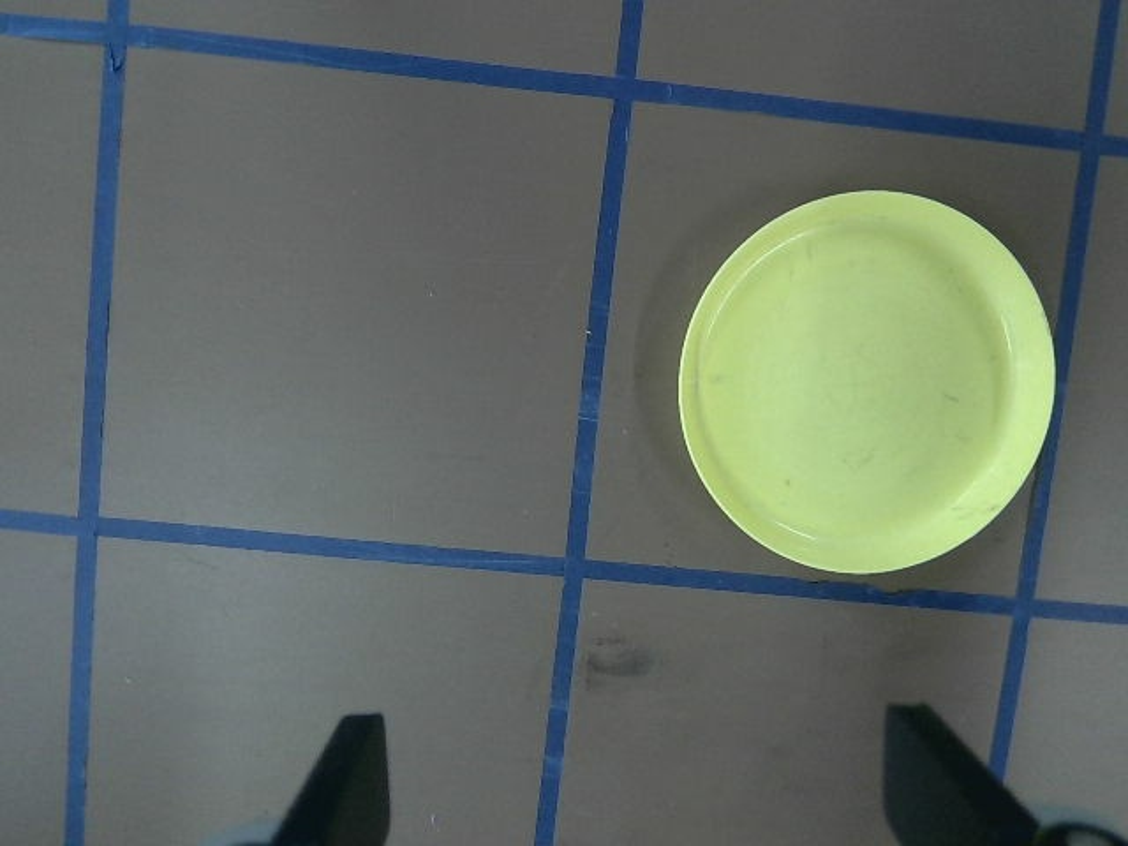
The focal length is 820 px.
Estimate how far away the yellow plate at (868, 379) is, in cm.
39.8
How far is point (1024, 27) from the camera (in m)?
0.39
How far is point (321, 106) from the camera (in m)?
0.39
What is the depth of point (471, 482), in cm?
40.8
